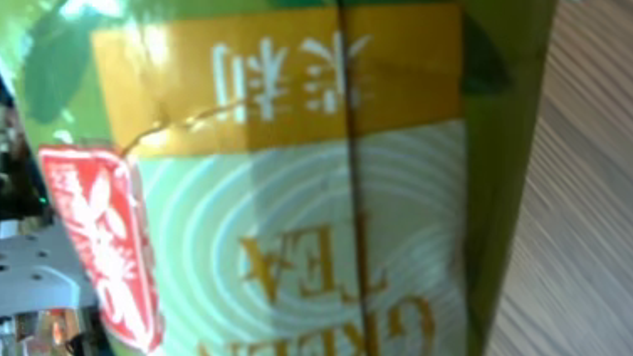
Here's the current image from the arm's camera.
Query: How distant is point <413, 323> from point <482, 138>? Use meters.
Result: 0.022m
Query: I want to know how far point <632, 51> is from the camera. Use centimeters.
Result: 24.7cm
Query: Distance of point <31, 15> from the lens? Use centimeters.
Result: 5.2cm
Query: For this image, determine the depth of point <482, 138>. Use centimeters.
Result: 6.0cm
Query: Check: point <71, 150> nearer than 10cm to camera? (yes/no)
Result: yes
